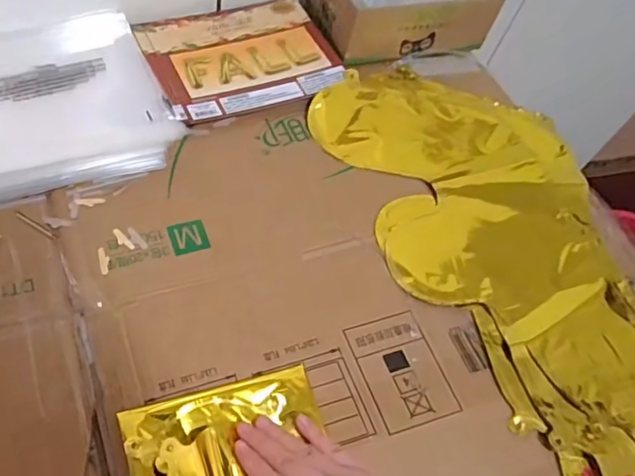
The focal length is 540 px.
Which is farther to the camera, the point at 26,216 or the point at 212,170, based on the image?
the point at 212,170

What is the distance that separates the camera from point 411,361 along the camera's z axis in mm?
461

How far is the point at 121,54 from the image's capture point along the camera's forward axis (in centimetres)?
56.9

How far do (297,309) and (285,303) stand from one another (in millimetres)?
12

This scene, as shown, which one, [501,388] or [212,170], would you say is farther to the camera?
[212,170]

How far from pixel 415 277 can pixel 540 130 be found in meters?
0.263

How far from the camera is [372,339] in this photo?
0.465 metres

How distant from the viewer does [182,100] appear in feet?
1.830

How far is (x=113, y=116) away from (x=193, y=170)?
98 mm

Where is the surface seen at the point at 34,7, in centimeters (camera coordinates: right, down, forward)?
(-31.4, -25.6, 56.4)

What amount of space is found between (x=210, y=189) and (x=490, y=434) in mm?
318

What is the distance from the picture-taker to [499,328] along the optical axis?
494mm

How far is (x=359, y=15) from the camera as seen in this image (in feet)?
1.991

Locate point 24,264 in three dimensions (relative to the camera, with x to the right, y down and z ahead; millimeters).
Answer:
(-255, 22, 431)

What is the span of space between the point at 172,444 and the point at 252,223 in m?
0.220

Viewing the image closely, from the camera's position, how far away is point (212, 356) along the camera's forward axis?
424 mm

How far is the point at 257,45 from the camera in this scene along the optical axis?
0.636 meters

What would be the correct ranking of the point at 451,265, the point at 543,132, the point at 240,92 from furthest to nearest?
the point at 543,132 > the point at 240,92 > the point at 451,265

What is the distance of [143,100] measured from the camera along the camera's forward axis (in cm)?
52.9

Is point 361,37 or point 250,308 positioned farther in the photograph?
point 361,37

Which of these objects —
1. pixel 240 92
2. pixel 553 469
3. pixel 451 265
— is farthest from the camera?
pixel 240 92

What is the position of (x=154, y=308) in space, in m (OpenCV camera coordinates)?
(-0.138, 0.059, 0.434)

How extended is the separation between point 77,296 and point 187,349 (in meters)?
0.104
